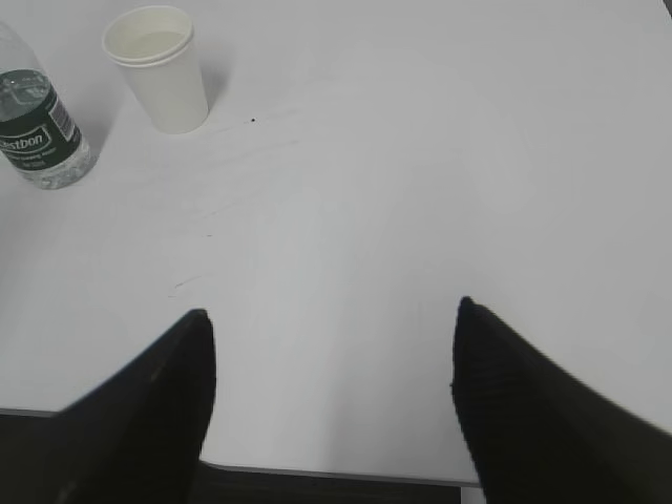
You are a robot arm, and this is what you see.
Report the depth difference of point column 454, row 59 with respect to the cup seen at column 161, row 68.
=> Approx. 10.9 cm.
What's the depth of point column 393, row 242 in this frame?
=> Approx. 39.2 cm.
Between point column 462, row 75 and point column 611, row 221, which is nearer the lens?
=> Point column 611, row 221.
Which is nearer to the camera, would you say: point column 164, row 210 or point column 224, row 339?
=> Point column 224, row 339.
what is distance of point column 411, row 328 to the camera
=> Approx. 35.1 cm.
